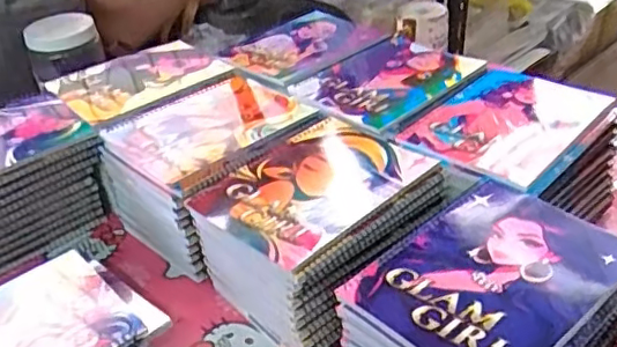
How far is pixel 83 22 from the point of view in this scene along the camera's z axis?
0.915 metres

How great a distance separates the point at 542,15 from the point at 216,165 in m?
0.966

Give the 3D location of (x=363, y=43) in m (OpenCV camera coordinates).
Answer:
(0.073, -0.172, 0.869)

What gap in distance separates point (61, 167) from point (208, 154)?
166 mm

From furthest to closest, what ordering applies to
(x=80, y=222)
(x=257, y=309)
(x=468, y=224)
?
1. (x=80, y=222)
2. (x=257, y=309)
3. (x=468, y=224)

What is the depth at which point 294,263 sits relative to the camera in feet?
1.700

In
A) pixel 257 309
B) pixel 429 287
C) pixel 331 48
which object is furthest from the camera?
pixel 331 48

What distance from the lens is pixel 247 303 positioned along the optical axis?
62.1cm

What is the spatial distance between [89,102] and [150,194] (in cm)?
18.8

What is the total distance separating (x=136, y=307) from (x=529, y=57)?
0.949 meters

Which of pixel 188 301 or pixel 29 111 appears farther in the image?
pixel 29 111

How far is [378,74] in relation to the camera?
0.788m

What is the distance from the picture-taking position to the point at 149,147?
692 millimetres

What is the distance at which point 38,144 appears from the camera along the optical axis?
0.709m

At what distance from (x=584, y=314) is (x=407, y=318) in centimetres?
12.4

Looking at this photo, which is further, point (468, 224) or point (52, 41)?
point (52, 41)

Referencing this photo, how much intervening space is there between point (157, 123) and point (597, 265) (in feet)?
1.536

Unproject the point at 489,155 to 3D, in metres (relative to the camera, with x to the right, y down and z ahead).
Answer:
(0.181, -0.018, 0.658)

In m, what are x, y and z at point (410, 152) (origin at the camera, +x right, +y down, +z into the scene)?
(0.102, -0.021, 0.657)

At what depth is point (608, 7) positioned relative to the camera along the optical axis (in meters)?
1.521

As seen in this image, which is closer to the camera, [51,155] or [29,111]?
[51,155]

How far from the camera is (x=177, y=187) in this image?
25.00 inches

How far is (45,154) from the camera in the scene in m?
0.696
